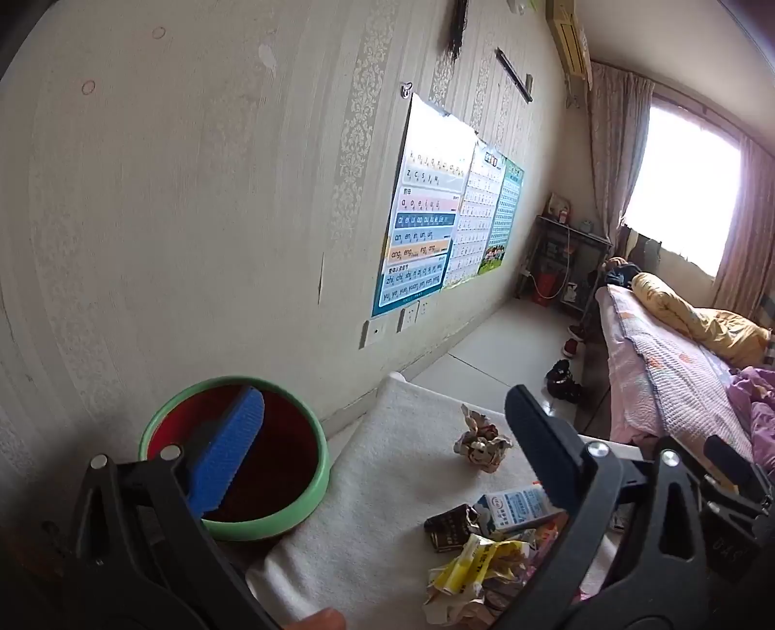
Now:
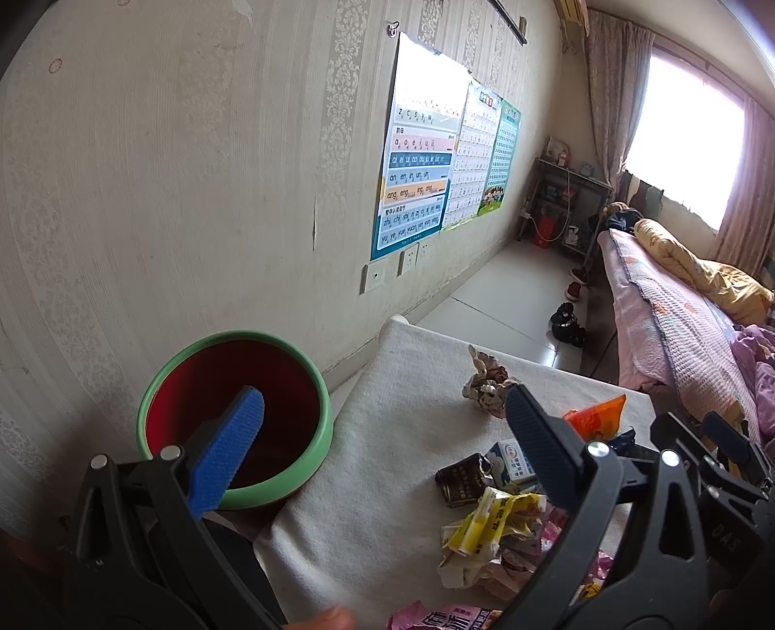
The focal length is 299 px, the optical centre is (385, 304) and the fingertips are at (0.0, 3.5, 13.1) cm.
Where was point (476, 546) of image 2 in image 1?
[461, 586]
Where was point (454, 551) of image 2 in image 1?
[439, 590]
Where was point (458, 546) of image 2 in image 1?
[443, 585]
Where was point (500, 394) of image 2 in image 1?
[489, 451]
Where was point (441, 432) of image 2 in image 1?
[432, 483]
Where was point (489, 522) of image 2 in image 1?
[473, 565]
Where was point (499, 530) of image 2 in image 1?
[482, 572]
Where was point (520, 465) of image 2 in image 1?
[506, 515]
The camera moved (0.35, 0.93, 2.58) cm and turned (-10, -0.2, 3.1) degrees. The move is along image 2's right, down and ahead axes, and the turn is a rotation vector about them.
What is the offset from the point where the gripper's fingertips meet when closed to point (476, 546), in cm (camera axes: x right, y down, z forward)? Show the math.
Match in image 1: (461, 586)
Lens distortion: too large to triangulate
Depth by eye ≈ 16.5 cm
Right of the camera ≈ 7.0 cm
Down from the camera ≈ 18.7 cm
Offset = (right, down, depth) - fingertips = (7.0, 18.7, 16.5) - (0.0, 3.5, 13.1) = (7.0, 15.2, 3.4) cm
Would the fingertips close on that exact spot? no
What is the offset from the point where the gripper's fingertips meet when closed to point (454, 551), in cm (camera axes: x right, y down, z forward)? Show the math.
Match in image 1: (439, 590)
Lens distortion: too large to triangulate
Depth by eye ≈ 16.8 cm
Right of the camera ≈ 5.3 cm
Down from the camera ≈ 19.2 cm
Offset = (right, down, depth) - fingertips = (5.3, 19.2, 16.8) - (0.0, 3.5, 13.1) = (5.3, 15.7, 3.7) cm
Would the fingertips close on that exact spot? no
